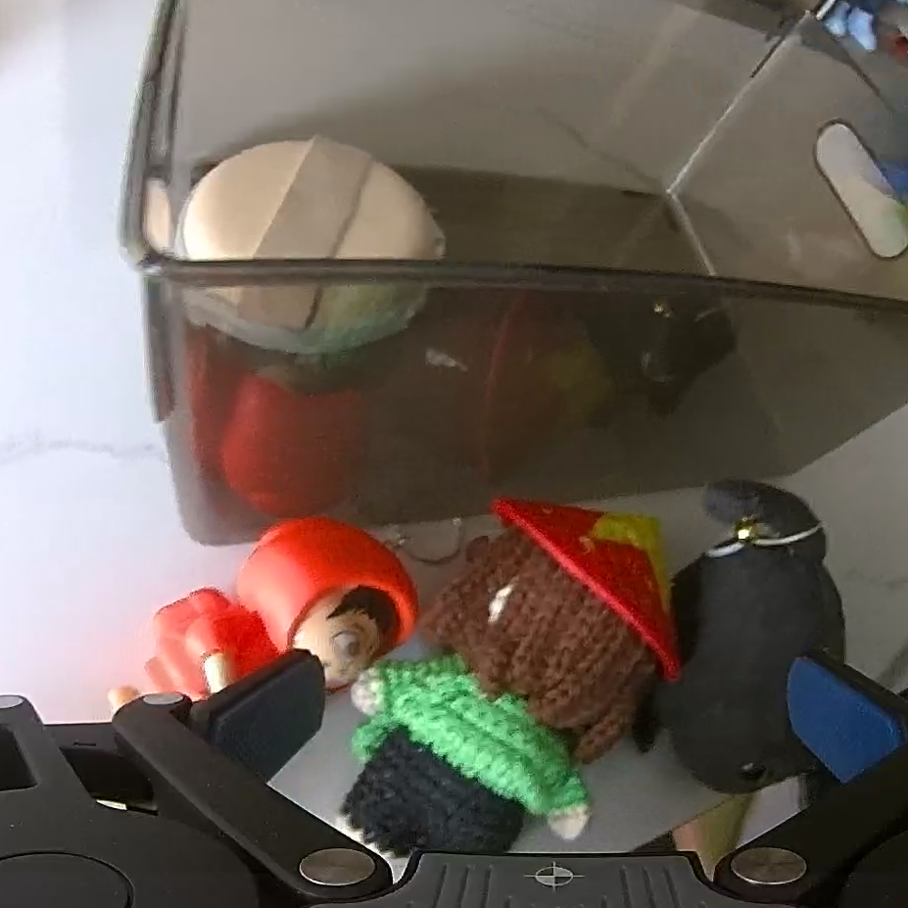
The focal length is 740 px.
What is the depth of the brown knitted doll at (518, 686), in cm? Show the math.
Real span ≈ 6.6 cm
Edges: (422, 628), (613, 744)
Apparent span = √((613 − 422)² + (744 − 628)²) = 223 px
Distance = focal length × real span / apparent span = 740 × 6.6 / 223 = 21.9 cm
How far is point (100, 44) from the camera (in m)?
0.306
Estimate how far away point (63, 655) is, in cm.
18.5
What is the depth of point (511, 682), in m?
0.200
